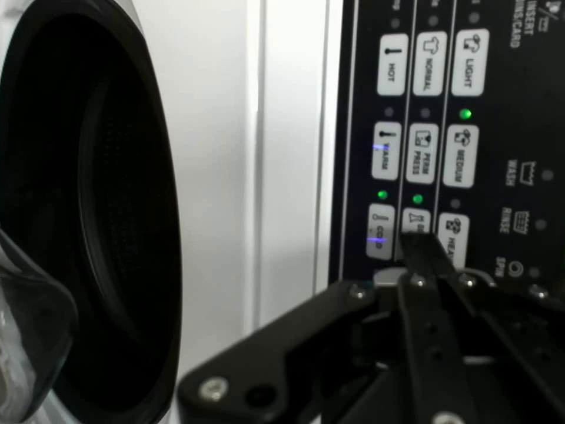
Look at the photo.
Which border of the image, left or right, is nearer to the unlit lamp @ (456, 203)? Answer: Right
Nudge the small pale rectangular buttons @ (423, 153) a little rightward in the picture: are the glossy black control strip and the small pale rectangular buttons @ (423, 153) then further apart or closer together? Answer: Closer together
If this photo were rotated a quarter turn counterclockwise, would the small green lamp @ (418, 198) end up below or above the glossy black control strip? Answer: Below
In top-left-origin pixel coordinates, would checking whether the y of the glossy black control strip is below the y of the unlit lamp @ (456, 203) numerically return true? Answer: Yes
